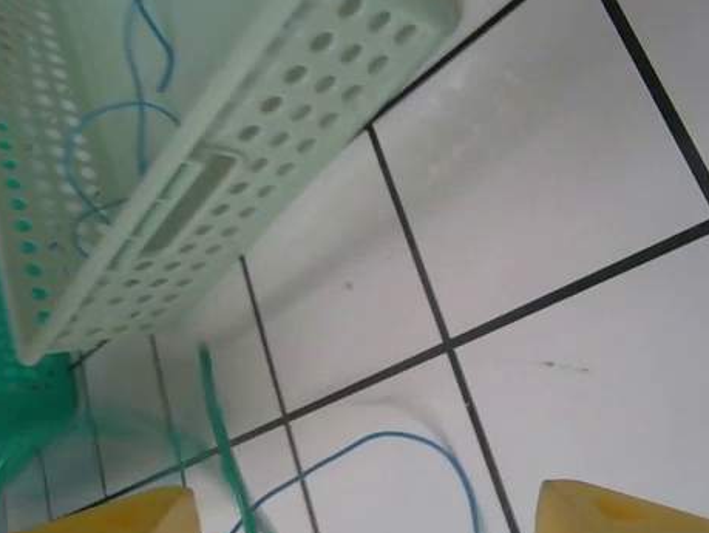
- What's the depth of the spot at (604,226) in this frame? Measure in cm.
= 19.1
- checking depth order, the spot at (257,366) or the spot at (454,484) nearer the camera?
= spot at (454,484)
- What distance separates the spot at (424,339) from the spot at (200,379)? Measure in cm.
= 15.3
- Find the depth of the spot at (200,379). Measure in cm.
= 33.4
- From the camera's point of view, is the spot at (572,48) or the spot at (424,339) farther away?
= spot at (424,339)
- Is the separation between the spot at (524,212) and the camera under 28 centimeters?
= Yes
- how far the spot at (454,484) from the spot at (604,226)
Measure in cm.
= 10.7
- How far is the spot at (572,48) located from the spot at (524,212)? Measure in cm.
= 5.5
